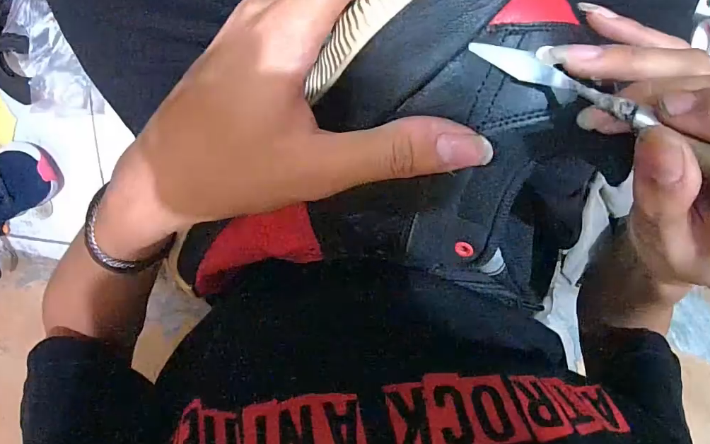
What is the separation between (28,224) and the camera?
540 mm

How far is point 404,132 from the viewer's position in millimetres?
141

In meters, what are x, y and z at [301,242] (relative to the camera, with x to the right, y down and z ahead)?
(-0.026, 0.010, 0.209)

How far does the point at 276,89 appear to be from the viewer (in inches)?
5.53

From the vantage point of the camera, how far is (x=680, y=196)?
0.308 ft

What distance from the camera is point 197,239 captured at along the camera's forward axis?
22.3cm

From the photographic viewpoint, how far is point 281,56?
0.136 m

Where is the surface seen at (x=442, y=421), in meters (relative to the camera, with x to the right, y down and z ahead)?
(0.042, 0.099, 0.195)

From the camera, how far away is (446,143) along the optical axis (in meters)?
0.140

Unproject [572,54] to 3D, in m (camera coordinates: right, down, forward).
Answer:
(0.072, -0.054, 0.123)

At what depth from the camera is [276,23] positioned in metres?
0.133

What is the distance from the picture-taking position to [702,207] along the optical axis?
0.371ft
